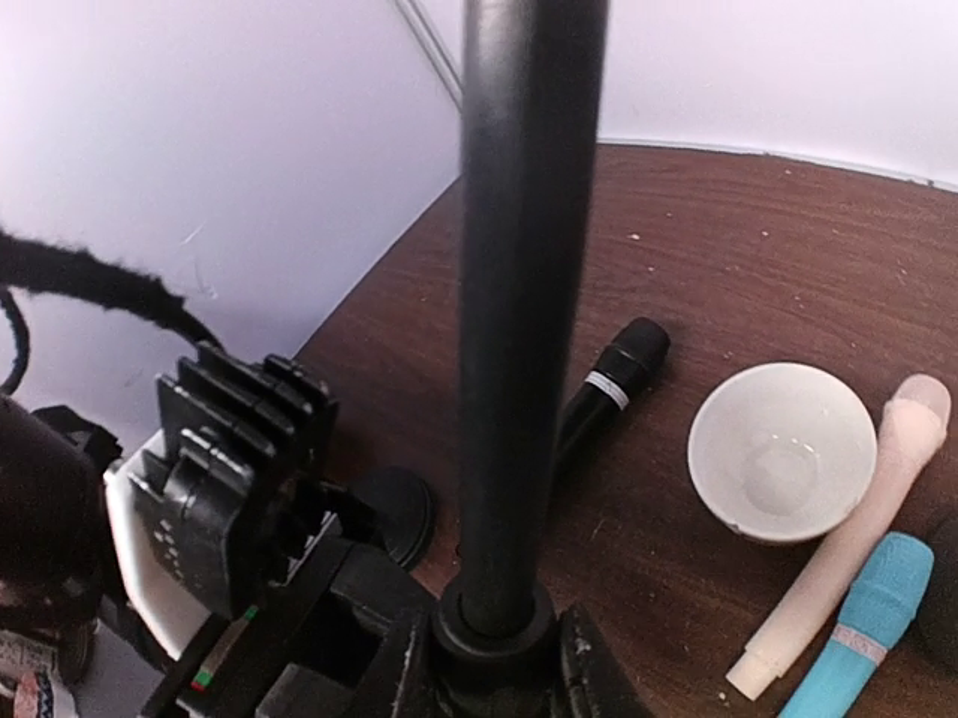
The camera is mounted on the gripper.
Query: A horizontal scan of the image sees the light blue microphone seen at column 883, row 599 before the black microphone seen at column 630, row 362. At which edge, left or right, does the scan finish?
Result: Left.
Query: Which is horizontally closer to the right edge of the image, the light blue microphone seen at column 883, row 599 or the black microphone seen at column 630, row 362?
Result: The light blue microphone.
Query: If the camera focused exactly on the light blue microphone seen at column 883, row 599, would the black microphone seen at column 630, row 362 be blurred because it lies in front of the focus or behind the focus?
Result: Behind the focus.
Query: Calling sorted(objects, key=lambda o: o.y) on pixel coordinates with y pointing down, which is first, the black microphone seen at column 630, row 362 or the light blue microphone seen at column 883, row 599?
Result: The black microphone.
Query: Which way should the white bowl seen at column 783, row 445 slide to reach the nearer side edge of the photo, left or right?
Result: Right.
